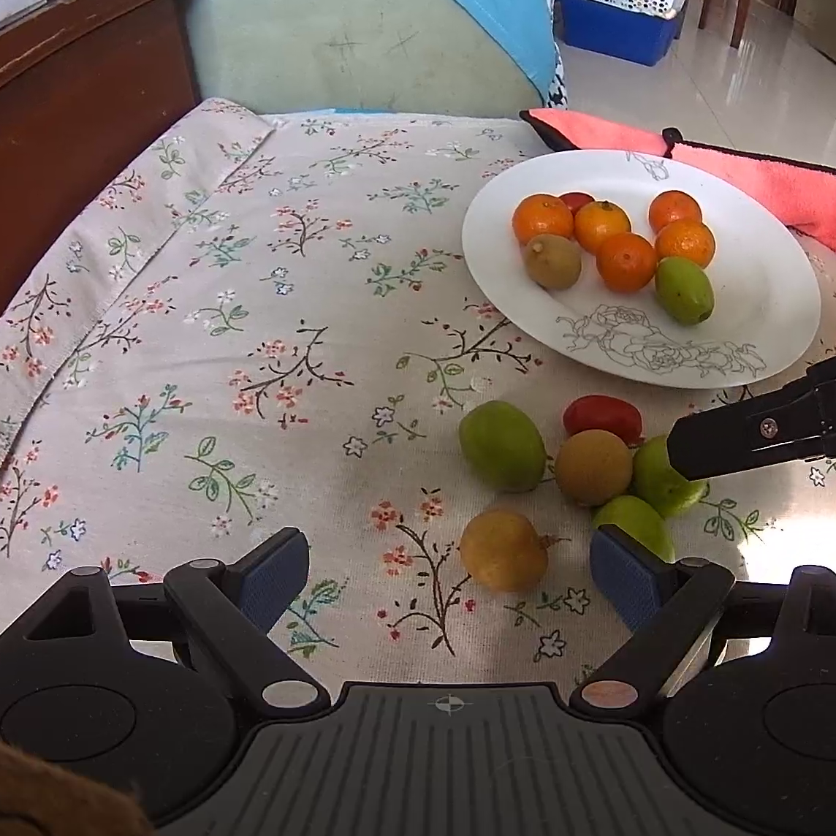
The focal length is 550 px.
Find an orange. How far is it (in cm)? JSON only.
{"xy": [627, 260], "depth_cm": 24.7}
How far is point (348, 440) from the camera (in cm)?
21.7
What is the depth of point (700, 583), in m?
0.09
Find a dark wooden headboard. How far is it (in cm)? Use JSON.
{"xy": [107, 85], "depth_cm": 27.8}
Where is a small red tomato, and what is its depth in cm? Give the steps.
Position in the image: (595, 411)
Opposite edges: (564, 412), (642, 423)
Size in pixels = √((642 - 564)² + (423 - 412)²) = 79 px
Real size ≈ 3.1 cm
Depth = focal length · real size / size in pixels = 550 · 3.1 / 79 = 21.6 cm
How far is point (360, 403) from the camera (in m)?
0.23
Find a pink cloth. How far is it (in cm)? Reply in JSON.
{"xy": [834, 207], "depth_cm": 29.1}
